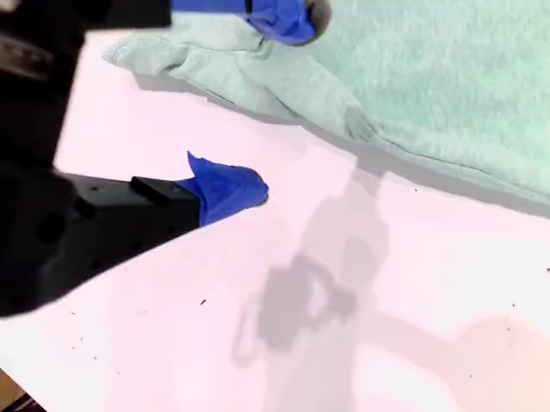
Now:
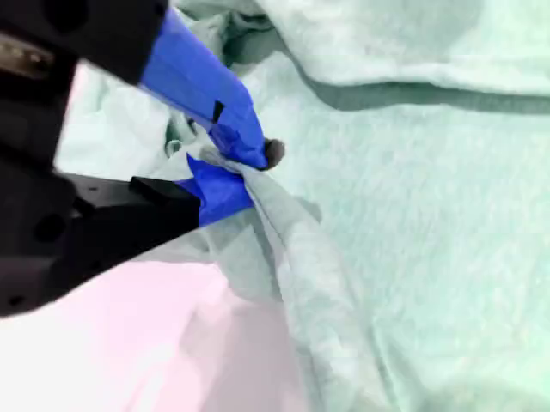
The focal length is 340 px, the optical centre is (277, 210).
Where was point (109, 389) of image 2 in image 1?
[257, 244]
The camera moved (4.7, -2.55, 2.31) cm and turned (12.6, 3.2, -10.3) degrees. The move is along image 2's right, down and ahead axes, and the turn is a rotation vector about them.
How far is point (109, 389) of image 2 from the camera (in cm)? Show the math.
In image 1: (257, 244)
Lens distortion: small
Without the rotation = (257, 244) rotated by (-12.6, -3.2, 10.3) degrees = (223, 316)
Disparity in x = 223 - 109 = 114 px
Pixels from centre = 223 - 277 = -54 px
Depth = (focal length × move right - pixels from centre × move ahead) / disparity = (340 × 4.7 - (-54) × 2.31) / 114 = (1598 - (-124.74)) / 114 = 1722.74 / 114 = 15.1 cm
